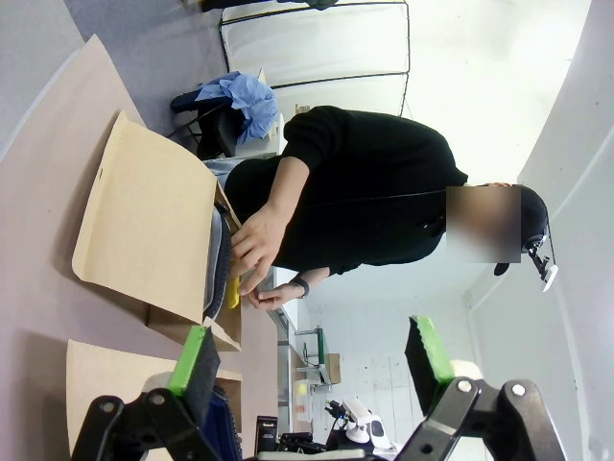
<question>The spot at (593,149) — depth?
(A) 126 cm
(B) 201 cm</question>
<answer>(B)</answer>
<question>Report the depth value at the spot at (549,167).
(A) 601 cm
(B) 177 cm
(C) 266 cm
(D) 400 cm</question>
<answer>(C)</answer>
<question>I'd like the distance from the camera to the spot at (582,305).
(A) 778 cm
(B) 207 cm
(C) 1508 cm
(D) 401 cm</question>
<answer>(B)</answer>
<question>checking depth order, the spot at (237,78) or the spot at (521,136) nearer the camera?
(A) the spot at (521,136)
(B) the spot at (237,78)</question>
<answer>(B)</answer>
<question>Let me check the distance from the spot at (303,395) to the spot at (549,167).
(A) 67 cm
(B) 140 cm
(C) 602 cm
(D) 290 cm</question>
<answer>(D)</answer>
